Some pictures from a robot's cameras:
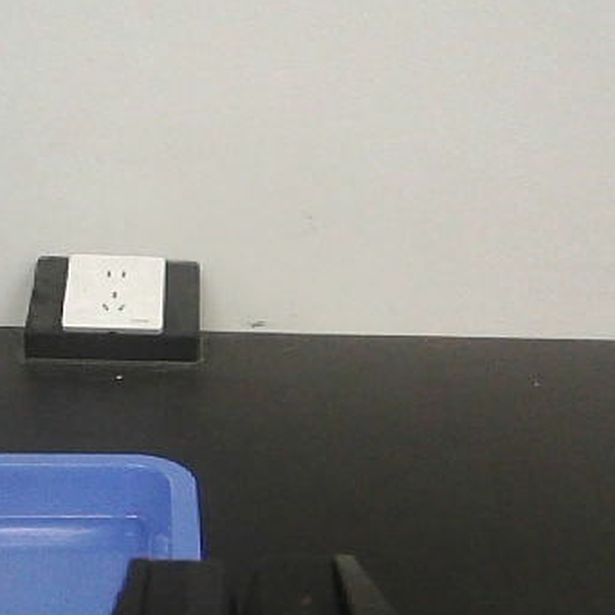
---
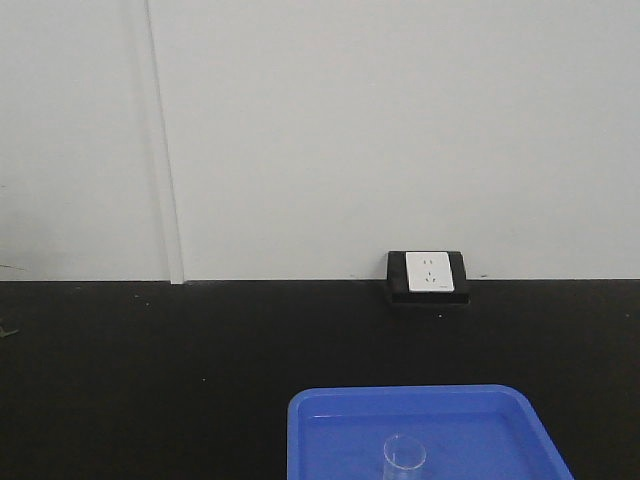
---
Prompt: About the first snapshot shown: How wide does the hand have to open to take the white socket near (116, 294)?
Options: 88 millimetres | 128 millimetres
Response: 88 millimetres

